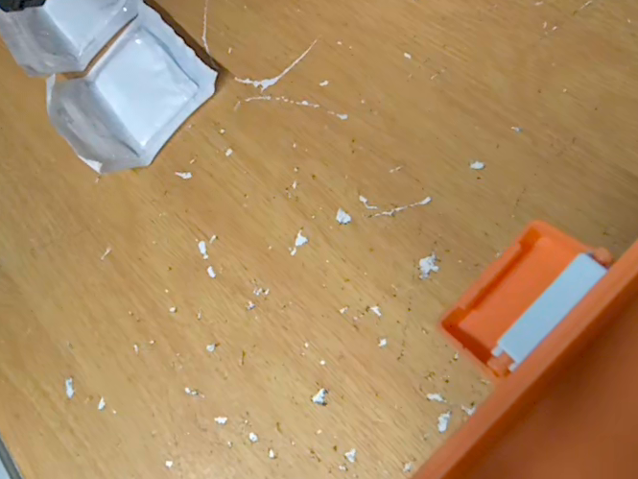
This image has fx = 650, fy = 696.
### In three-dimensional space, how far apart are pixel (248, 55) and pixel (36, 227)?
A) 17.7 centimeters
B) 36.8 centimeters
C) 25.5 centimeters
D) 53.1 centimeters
A) 17.7 centimeters

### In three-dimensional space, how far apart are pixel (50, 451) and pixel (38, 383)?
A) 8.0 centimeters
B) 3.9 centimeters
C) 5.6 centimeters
B) 3.9 centimeters

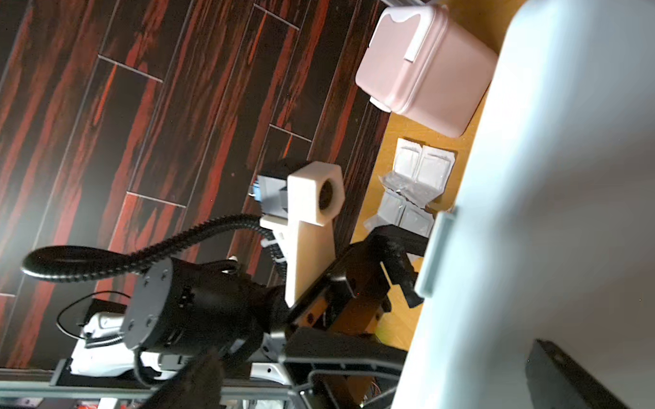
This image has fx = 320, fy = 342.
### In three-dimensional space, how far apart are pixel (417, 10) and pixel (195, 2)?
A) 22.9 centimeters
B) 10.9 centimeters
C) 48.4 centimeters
C) 48.4 centimeters

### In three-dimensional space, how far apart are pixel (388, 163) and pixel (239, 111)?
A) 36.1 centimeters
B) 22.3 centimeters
A) 36.1 centimeters

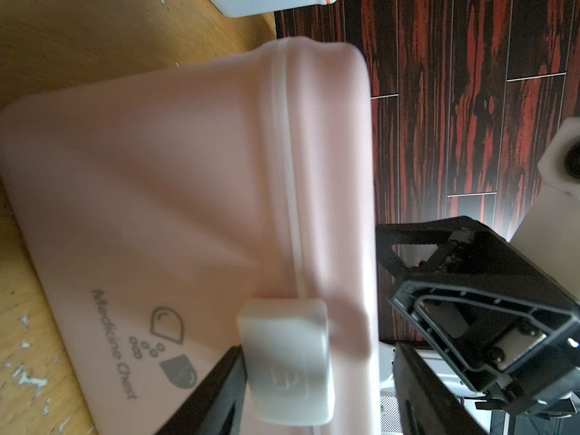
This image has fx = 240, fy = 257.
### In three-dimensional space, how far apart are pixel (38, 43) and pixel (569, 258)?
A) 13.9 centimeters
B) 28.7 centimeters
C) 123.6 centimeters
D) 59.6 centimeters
B) 28.7 centimeters

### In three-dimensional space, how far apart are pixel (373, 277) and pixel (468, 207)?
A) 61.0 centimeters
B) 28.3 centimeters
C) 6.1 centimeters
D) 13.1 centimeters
A) 61.0 centimeters

